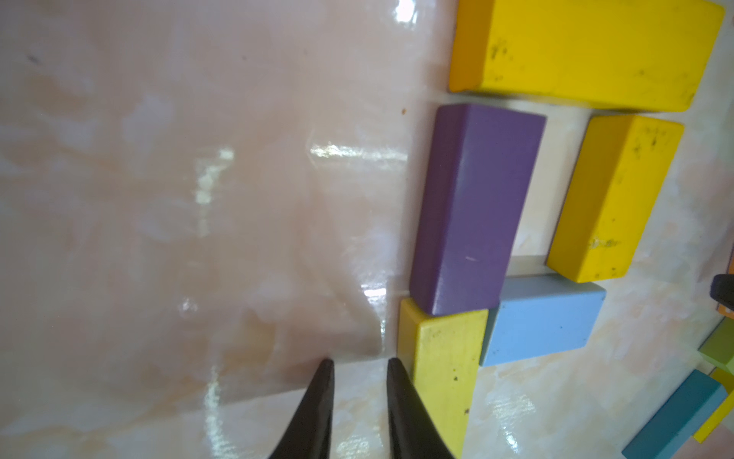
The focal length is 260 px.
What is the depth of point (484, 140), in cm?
6.9
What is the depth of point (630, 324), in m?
0.156
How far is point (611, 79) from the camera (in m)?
0.076
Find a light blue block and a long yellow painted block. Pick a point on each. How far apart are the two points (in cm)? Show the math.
Light blue block: at (544, 318), depth: about 10.2 cm
Long yellow painted block: at (605, 54), depth: about 7.3 cm
Gap across the image: about 8.0 cm
Depth gap = 10.2 - 7.3 = 2.9 cm
Straight-line distance = sqrt(gap across the image^2 + depth gap^2) = sqrt(8.0^2 + 2.9^2) = 8.5 cm
